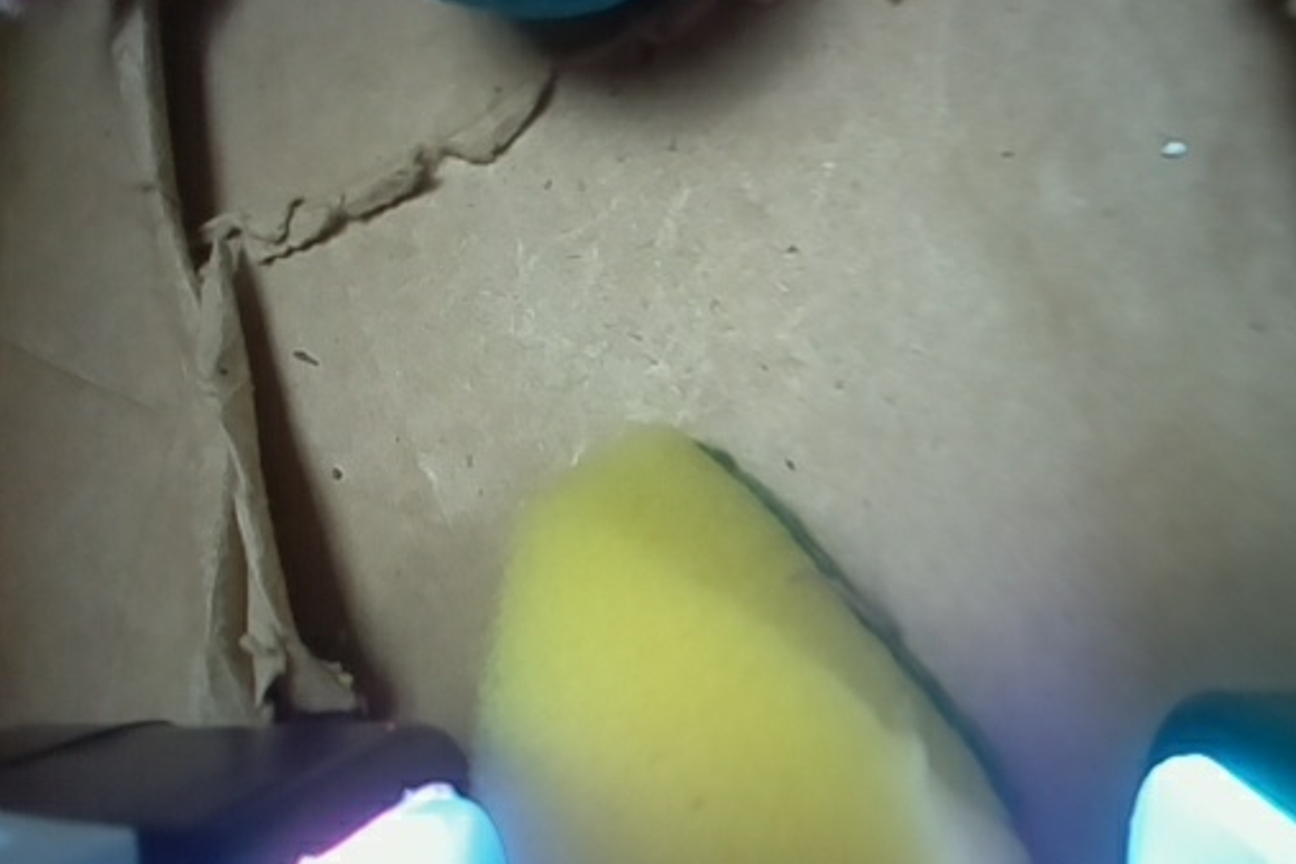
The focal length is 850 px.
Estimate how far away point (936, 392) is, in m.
0.078
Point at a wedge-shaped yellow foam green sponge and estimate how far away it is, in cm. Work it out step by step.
Position in the image: (768, 855)
Edge pixels: (479, 756), (975, 756)
Size in pixels = 975 − 479 = 496 px
Physical size ≈ 4.8 cm
Depth = focal length × physical size / size in pixels = 850 × 4.8 / 496 = 8.2 cm
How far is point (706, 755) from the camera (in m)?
0.078
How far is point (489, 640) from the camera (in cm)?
8.5
